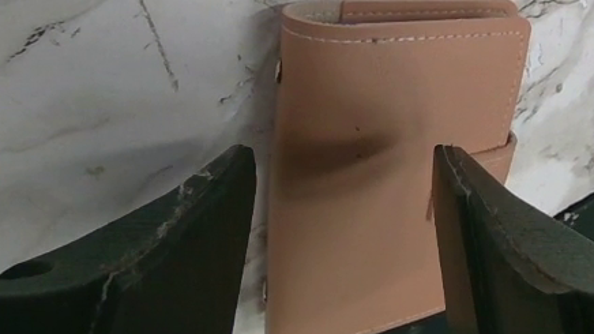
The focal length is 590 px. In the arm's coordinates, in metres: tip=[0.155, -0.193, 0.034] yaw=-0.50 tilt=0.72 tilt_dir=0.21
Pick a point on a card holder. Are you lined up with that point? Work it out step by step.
Card holder: at (399, 75)
Where the gripper would land, going straight down: (333, 147)
Offset right in the image ≈ 0.018 m
Offset up in the image ≈ 0.017 m
Image right, in the arm's axes = (cos(yaw), sin(yaw)) = (cos(-0.50), sin(-0.50)) = (0.878, -0.479)
Image up, in the arm's axes = (-sin(yaw), cos(yaw)) = (0.479, 0.878)
Move = offset right * image right + offset up * image up = 0.018 * (0.878, -0.479) + 0.017 * (0.479, 0.878) = (0.024, 0.006) m
Target = tip + move = (0.155, -0.193) + (0.024, 0.006) = (0.179, -0.187) m
Distance to move = sqrt(0.024^2 + 0.006^2) = 0.025 m
Lined up (within 0.02 m)? 0.025 >= 0.02, so no
